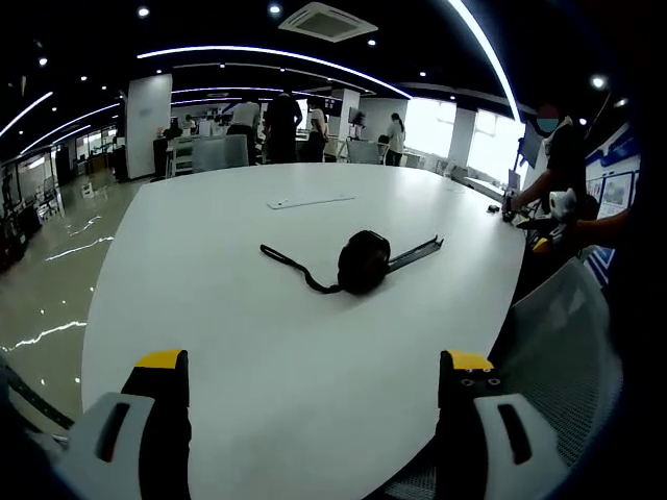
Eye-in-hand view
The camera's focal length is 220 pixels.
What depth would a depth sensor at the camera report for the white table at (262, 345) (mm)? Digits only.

228

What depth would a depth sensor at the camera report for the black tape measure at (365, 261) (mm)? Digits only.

312

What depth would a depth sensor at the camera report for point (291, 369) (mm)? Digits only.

208

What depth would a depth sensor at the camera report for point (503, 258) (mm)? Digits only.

486

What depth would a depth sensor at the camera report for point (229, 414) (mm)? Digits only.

151

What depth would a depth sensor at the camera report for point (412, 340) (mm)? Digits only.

253

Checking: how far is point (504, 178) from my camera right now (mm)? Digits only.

3722

